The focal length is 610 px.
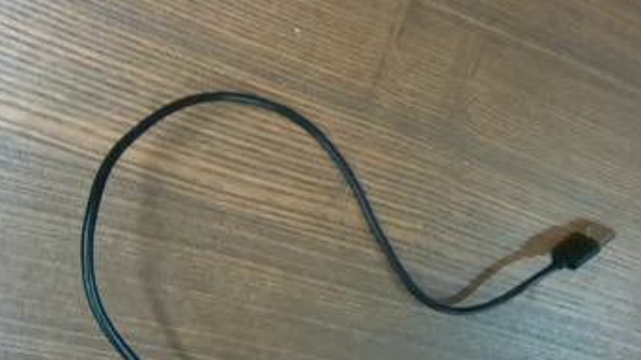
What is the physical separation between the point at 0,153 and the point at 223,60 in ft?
0.270

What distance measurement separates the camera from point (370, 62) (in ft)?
0.798

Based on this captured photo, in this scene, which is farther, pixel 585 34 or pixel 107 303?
pixel 585 34

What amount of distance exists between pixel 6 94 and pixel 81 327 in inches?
3.33

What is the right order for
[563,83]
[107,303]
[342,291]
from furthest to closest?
[563,83] > [342,291] > [107,303]

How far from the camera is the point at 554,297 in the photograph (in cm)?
27.2

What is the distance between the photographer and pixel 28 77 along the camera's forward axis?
0.212m

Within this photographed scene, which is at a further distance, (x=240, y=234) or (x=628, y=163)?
(x=628, y=163)

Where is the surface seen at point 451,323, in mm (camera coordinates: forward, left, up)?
(259, -57, -63)

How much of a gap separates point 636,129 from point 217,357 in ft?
0.702

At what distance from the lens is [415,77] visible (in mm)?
248

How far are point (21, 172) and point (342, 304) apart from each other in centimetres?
12.8

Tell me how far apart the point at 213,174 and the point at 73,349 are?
0.268 ft

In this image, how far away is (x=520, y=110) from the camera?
10.32 inches

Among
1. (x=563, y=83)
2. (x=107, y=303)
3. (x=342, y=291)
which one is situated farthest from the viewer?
(x=563, y=83)

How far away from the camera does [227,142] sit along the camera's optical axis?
23.0 cm

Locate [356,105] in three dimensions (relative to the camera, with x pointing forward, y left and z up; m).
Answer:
(0.242, -0.014, 0.029)

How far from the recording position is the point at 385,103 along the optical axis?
24.6 cm

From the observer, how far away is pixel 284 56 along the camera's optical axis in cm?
23.4

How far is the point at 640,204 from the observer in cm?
28.2

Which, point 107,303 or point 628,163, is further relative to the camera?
point 628,163

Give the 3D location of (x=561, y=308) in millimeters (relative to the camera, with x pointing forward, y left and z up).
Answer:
(274, -113, -60)

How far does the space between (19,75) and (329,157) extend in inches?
4.41
